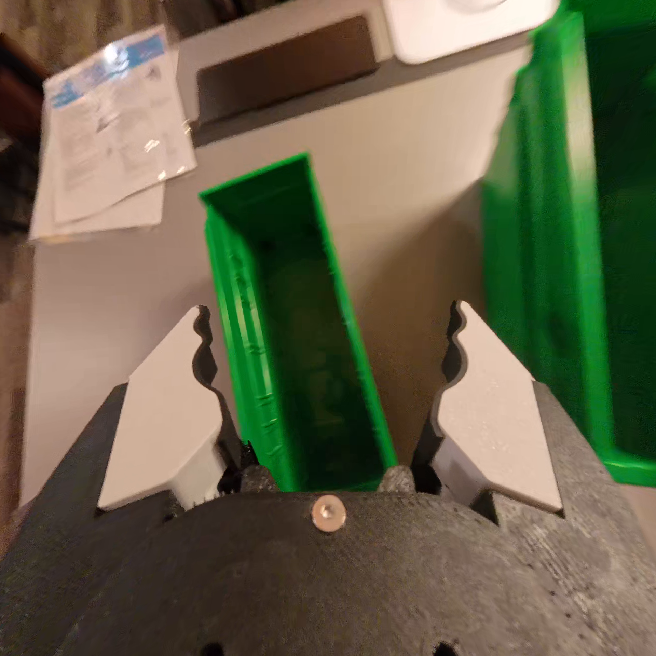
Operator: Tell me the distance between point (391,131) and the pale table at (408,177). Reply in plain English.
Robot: The distance separating point (391,131) and the pale table at (408,177) is roughly 6.7 cm.
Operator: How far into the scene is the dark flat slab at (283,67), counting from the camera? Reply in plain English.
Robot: Measured from the camera, the dark flat slab at (283,67) is 37.7 cm away.
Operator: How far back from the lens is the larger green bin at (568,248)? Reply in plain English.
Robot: Relative to the camera, the larger green bin at (568,248) sits at a depth of 14.3 cm.
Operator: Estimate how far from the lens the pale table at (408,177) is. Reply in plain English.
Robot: The pale table at (408,177) appears at a camera distance of 32.1 cm.
